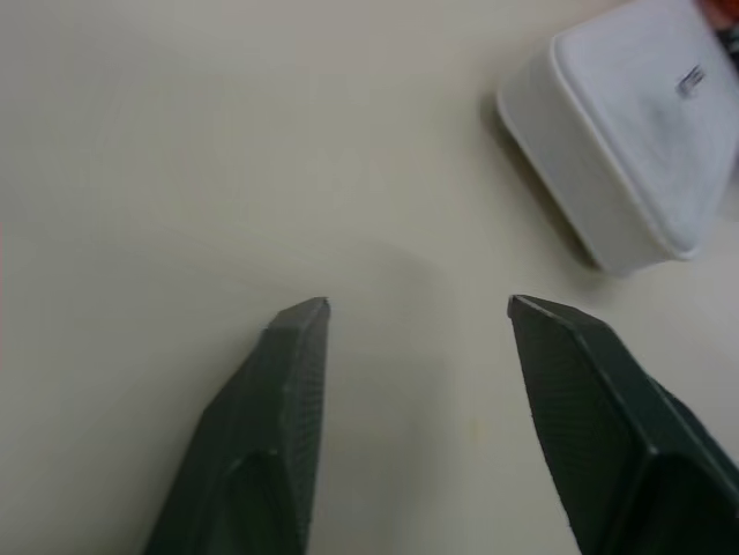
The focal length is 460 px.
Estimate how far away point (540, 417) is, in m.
0.084
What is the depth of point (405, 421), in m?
0.101
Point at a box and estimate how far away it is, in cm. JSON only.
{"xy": [629, 128], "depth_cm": 13.7}
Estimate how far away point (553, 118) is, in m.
0.137
